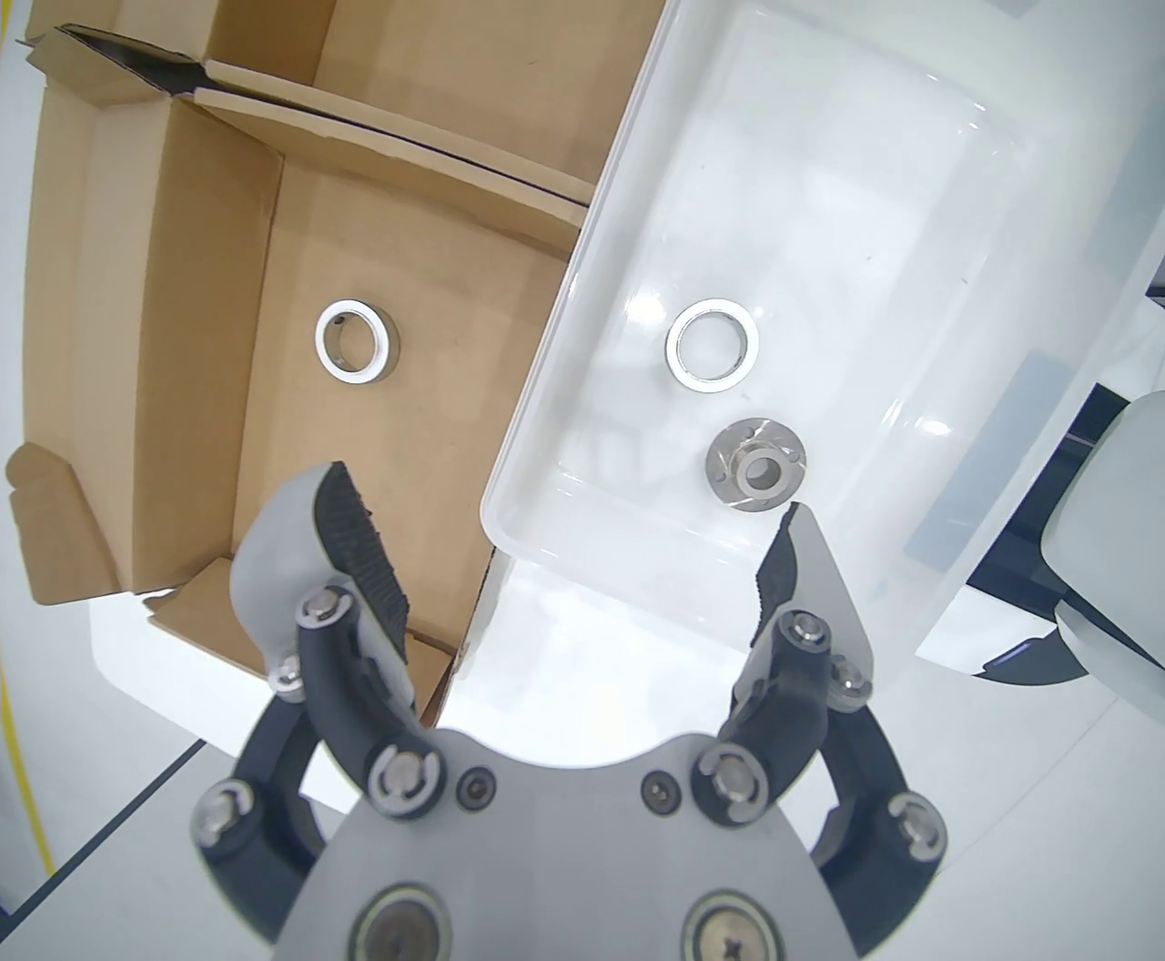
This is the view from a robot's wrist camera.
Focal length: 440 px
**Question:** The flanged bushing — how wide is it in reality? Give it in inches.
**Answer:** 2.2

**Question:** From the camera, how far is the flanged bushing? Give it in inches.
**Answer:** 9.5

